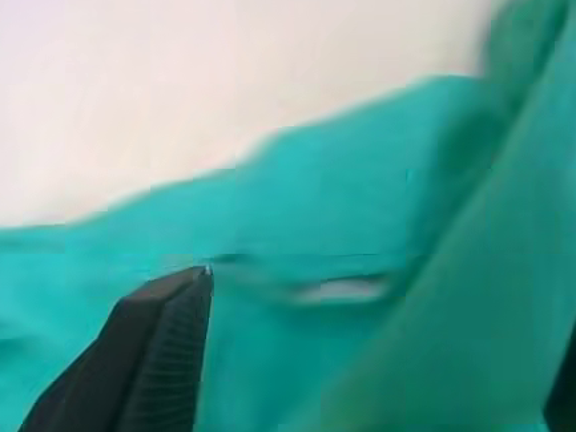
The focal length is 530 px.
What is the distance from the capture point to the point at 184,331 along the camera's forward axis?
0.278 feet

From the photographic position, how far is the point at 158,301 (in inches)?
3.15

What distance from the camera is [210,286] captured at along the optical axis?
0.340 feet

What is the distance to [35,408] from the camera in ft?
0.215

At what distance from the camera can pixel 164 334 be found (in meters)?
0.076

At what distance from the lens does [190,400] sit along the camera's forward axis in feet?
0.283

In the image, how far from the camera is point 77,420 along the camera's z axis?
62 millimetres

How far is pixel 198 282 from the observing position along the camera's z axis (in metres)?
0.095

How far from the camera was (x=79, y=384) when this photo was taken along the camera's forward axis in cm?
6.6

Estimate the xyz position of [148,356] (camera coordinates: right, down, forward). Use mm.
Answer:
(-18, 19, 70)

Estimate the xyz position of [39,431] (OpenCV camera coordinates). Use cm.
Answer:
(-2.9, 2.5, 6.3)
